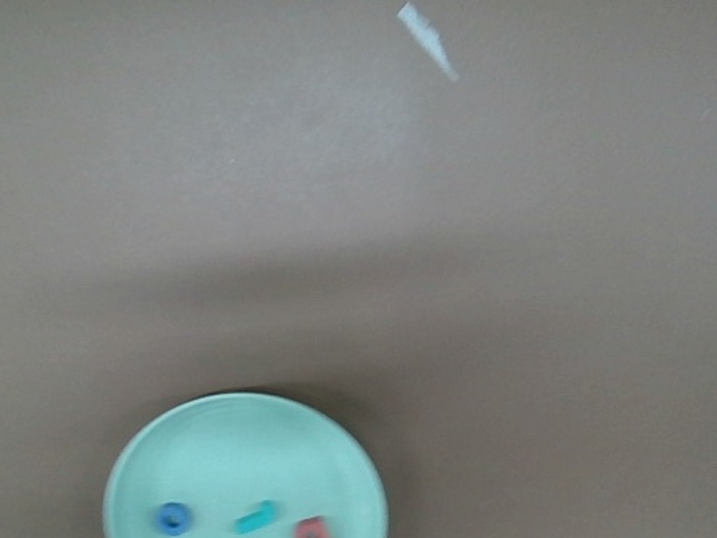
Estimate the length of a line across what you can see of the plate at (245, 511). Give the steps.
Physical size ≈ 19.9 cm
Edge pixels: (103, 518), (386, 518)
Size in pixels = 386 - 103 = 283 px
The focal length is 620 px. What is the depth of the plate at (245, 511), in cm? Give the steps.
Depth = focal length · physical size / size in pixels = 620 · 19.9 / 283 = 43.6 cm
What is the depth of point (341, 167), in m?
0.399
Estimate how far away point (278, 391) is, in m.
0.437
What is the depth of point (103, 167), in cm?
40.1
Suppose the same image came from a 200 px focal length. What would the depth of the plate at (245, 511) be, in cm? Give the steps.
Depth = focal length · physical size / size in pixels = 200 · 19.9 / 283 = 14.1 cm
